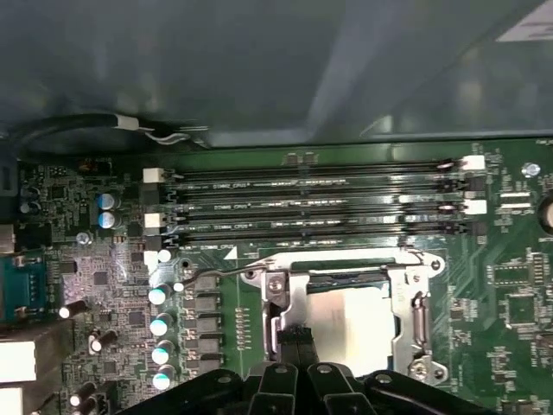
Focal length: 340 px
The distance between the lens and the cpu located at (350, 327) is 16.6 cm.
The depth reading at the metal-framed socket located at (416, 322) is 16.9 cm.
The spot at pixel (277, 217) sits 17.1 cm from the camera.
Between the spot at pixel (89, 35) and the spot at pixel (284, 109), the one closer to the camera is the spot at pixel (89, 35).
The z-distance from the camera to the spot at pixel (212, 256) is 17.2 cm.
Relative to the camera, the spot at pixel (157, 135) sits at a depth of 14.6 cm.
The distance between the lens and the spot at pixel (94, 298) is 17.1 cm.
